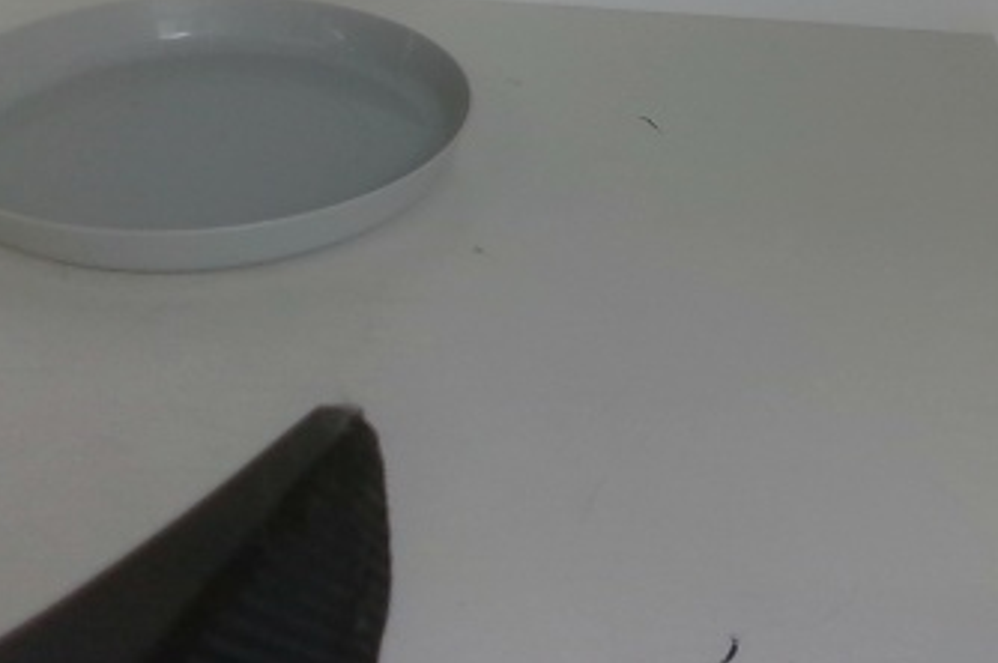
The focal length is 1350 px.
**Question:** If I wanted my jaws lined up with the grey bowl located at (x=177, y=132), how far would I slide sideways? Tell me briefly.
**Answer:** 7.8 in left, roughly.

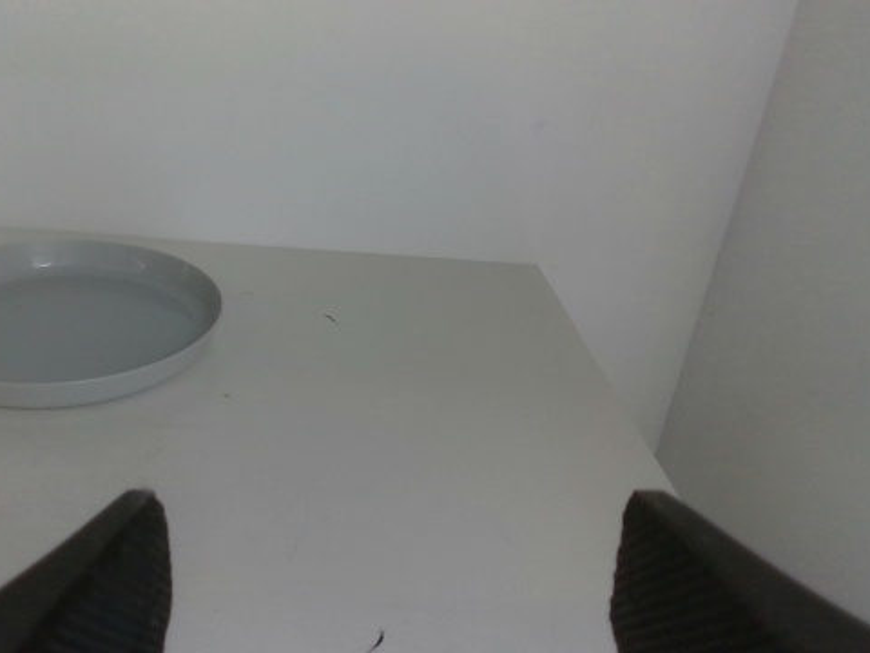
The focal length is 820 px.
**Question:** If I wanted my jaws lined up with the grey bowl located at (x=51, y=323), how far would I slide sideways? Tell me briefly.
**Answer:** 7.6 in left, roughly.

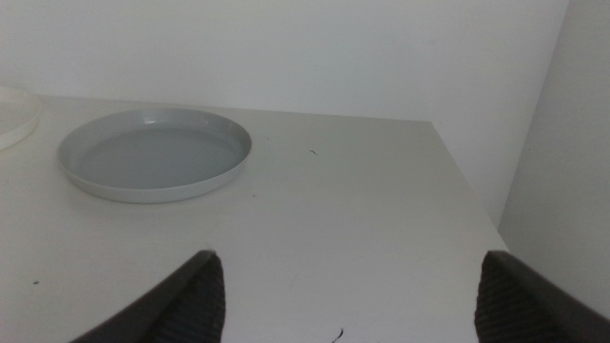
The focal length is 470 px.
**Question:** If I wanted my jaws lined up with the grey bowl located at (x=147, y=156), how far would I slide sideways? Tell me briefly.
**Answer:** 7.9 in left, roughly.

